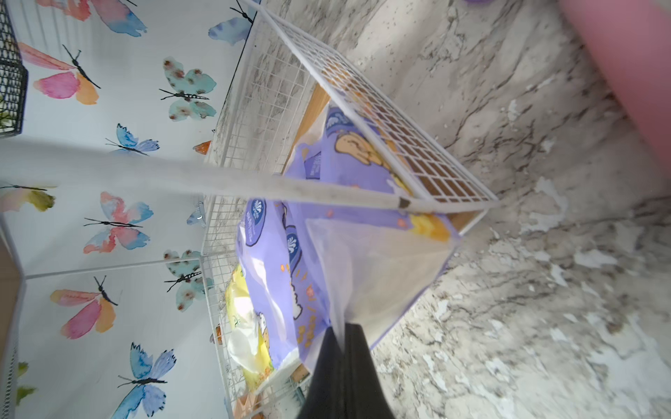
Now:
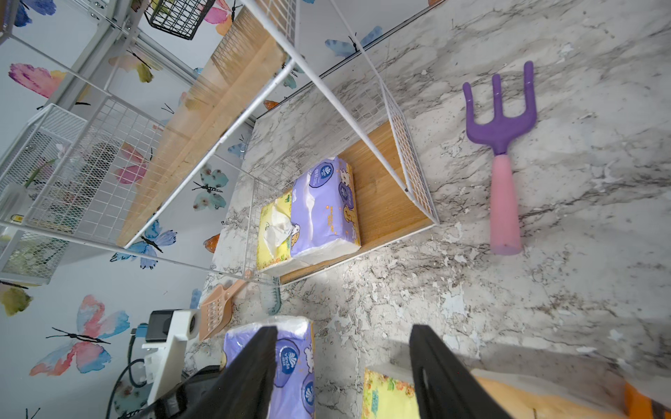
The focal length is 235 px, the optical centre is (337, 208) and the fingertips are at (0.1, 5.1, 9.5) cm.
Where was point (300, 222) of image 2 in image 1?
[263, 309]
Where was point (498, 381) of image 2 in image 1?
out of view
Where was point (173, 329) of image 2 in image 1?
out of view
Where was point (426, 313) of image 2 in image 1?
[573, 407]
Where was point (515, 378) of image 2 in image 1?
out of view
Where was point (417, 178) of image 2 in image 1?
[410, 137]
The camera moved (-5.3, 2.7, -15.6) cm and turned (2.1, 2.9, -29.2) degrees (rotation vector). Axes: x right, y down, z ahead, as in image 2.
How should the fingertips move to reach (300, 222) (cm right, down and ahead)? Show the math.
Same point in image 1: (263, 309)
Lens distortion: small
Corrected for the turn = (263, 309) rotated by (-2.1, -2.9, 29.2) degrees = (205, 267)
Shift in x = 205 - 300 = -95 px
Pixels from centre = 205 - 337 = -132 px
Depth = (focal length * move right - pixels from centre * move ahead) / shift = (235 * (-5.3) - (-132) * (-15.6)) / (-95) = (-1245.5 - 2059.2) / (-95) = -3304.7 / (-95) = 34.8 cm
Right of the camera = (x - centre x) * depth / focal length = (300 - 337) * 34.8 / 235 = -5.5 cm
Down from the camera = (y - centre y) * depth / focal length = (222 - 208) * 34.8 / 235 = 2.1 cm
From the fingertips = (right, down, depth) - fingertips = (-5.5, 2.1, 34.8) - (0.1, 5.1, 9.5) = (-5.6, -3.0, 25.3) cm
Between the fingers? no
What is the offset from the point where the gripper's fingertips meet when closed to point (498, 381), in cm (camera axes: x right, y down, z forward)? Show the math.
Same point in image 1: out of view, so can't triangulate
Estimated depth ≈ 18.2 cm
Right of the camera ≈ 12.5 cm
Down from the camera ≈ 12.6 cm
From the fingertips = (right, down, depth) - fingertips = (12.5, 12.6, 18.2) - (0.1, 5.1, 9.5) = (12.4, 7.5, 8.7) cm
Between the fingers? no
